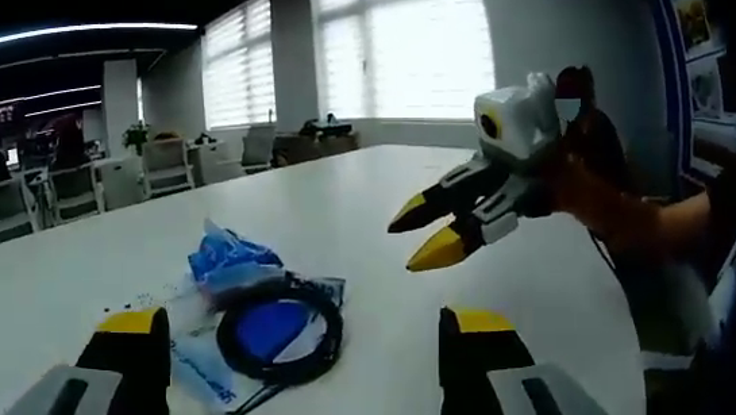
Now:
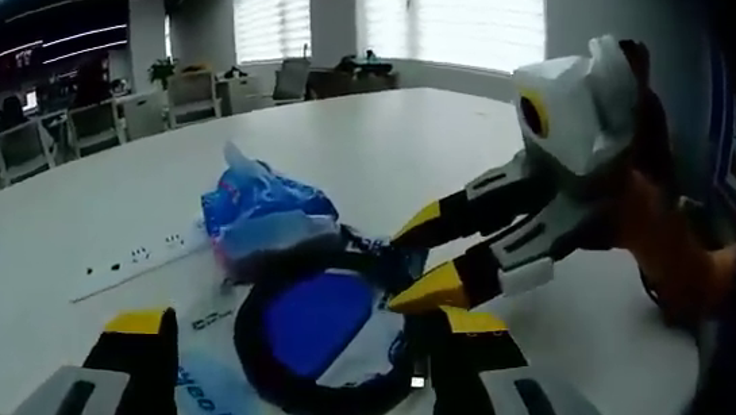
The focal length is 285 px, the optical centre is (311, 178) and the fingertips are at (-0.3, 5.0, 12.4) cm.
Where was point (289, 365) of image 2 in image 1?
[253, 352]
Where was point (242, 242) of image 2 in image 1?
[220, 283]
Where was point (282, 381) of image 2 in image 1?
[249, 362]
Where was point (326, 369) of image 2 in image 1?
[277, 354]
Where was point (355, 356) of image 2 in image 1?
[296, 346]
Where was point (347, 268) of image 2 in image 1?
[292, 298]
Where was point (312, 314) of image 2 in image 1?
[268, 325]
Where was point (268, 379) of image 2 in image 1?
[239, 361]
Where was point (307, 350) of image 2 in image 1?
[265, 344]
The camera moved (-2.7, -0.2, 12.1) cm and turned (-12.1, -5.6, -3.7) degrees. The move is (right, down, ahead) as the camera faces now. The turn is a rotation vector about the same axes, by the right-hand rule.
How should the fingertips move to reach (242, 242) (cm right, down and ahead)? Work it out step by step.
Match in image 1: (220, 283)
Lens distortion: too large to triangulate
Depth by eye ≈ 20.2 cm
Right of the camera ≈ -5.1 cm
Down from the camera ≈ 4.7 cm
Offset = (right, down, depth) - fingertips = (-5.1, 4.7, 20.2) - (-0.3, 5.0, 12.4) = (-4.8, -0.3, 7.8) cm
If I closed now, would that point be between the fingertips? no
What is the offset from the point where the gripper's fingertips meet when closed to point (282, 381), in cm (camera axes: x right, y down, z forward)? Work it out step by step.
Match in image 1: (249, 362)
Lens distortion: significant, but it mostly cancels in the depth
Corrected for the turn = (249, 362) rotated by (12.1, 5.6, 3.7) degrees = (274, 281)
Shift in y = 281 - 381 = -100 px
Pixels from centre = 281 - 178 = 103 px
Depth = (focal length · move down - pixels from centre · move ahead) / shift = (285 · (-0.2) - 103 · 12.1) / (-100) = (-57 - 1246.3) / (-100) = -1303.3 / (-100) = 13.0 cm
Right of the camera ≈ -1.6 cm
Down from the camera ≈ 11.4 cm
Offset = (right, down, depth) - fingertips = (-1.6, 11.4, 13.0) - (-0.3, 5.0, 12.4) = (-1.3, 6.4, 0.6) cm
If I closed now, would that point be between the fingertips? no
